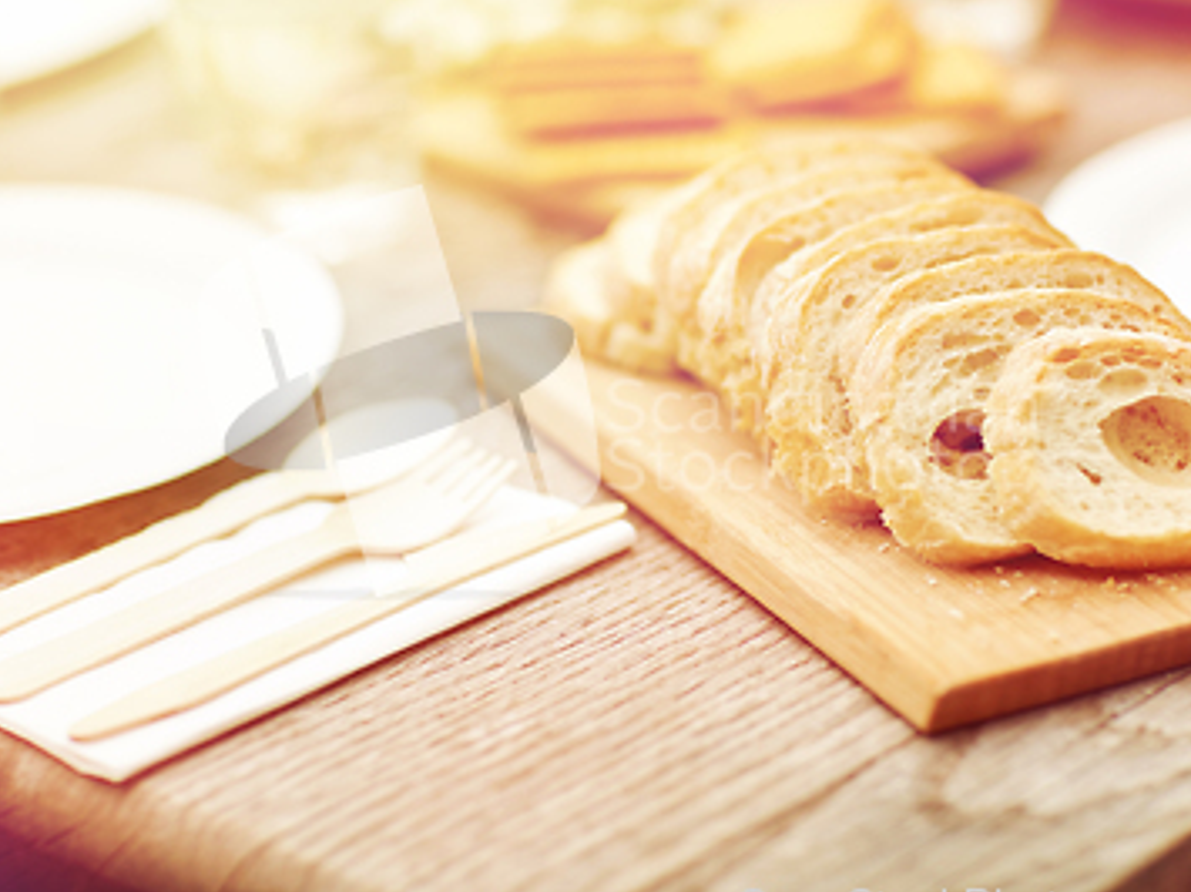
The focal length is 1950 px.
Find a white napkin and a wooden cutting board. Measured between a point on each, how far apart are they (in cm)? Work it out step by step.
White napkin: pixel (239, 628), depth ≈ 51.0 cm
Wooden cutting board: pixel (692, 152), depth ≈ 78.9 cm
Offset across the image ≈ 20.6 cm
Depth offset = 78.9 − 51.0 = 27.9 cm
Distance = √(offset across the image² + depth offset²) = √(20.6² + 27.9²) = 34.7 cm
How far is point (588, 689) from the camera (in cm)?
50.1
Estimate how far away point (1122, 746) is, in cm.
47.4
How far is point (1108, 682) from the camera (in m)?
0.492
